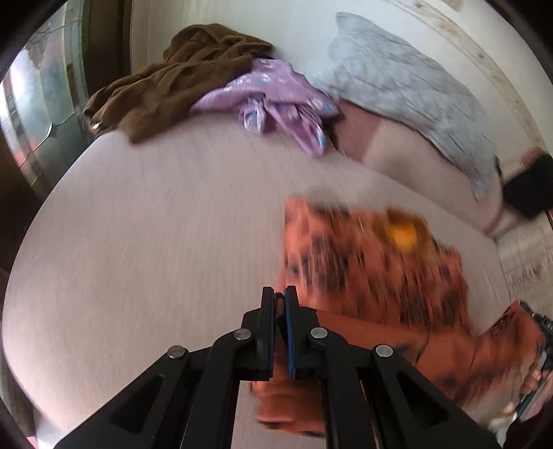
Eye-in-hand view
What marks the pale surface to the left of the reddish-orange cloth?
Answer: Rows of soft, pale light spots
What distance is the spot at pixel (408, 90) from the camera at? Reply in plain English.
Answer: The spot at pixel (408, 90) appears at a camera distance of 304 mm.
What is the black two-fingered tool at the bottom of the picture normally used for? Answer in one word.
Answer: Gripping
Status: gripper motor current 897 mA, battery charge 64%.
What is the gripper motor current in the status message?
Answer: 897 mA
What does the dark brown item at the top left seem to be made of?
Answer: It seems to be made of soft fabric.
